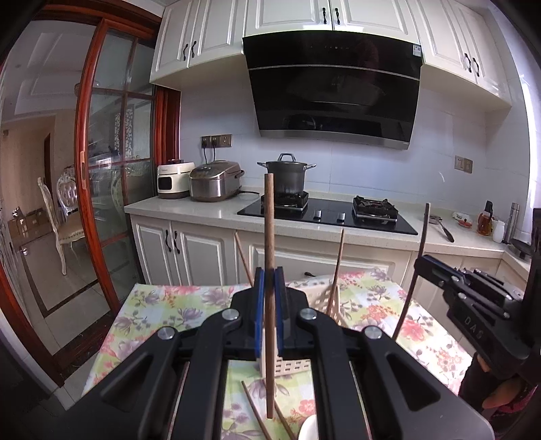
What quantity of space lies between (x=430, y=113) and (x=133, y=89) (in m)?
2.041

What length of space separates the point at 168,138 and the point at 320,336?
1.767 m

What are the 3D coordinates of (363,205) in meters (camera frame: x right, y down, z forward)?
(0.445, -0.083, 0.913)

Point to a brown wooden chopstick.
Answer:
(269,237)

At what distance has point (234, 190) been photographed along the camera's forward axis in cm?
124.4

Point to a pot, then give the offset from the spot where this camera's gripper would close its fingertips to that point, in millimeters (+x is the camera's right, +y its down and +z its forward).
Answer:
(287, 176), offset (86, -254, 842)

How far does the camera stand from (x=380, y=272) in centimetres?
63.6

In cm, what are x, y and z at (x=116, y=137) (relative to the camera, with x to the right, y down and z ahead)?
(-103.4, -57.1, 103.9)

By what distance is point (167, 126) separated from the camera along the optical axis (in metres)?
1.415

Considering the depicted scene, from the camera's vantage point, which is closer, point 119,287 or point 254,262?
point 254,262

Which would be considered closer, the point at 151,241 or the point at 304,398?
the point at 304,398

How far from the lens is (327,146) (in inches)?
47.20

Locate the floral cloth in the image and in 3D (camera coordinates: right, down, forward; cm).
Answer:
(169,305), at (-25.8, 21.2, 46.5)

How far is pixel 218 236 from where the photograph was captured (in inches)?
36.53

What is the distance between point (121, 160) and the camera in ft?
3.721

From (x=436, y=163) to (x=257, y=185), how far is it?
1245mm

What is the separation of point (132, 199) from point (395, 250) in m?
1.650

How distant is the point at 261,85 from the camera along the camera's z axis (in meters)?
0.953

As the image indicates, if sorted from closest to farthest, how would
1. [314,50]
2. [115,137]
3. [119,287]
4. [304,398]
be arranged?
[304,398] → [314,50] → [115,137] → [119,287]

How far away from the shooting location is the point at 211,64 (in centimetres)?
92.6
